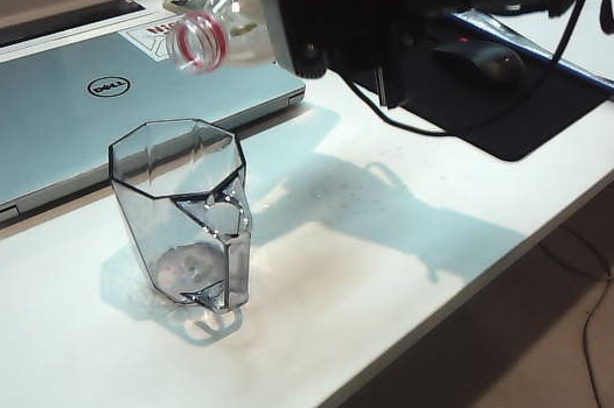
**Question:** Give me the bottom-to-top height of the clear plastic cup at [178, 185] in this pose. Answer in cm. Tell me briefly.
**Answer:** I'd say 10.3 cm.

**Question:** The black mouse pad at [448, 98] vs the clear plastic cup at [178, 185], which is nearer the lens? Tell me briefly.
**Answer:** The clear plastic cup, I think.

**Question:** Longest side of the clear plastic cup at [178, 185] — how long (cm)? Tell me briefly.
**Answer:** Somewhere around 11.6 cm.

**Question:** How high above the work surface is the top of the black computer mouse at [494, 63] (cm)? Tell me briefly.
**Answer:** Its top is 3.1 cm up.

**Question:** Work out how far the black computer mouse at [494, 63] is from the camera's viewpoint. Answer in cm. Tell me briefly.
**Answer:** It's about 56.0 cm away.

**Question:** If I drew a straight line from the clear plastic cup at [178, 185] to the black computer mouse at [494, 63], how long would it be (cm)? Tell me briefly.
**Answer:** Roughly 39.0 cm.

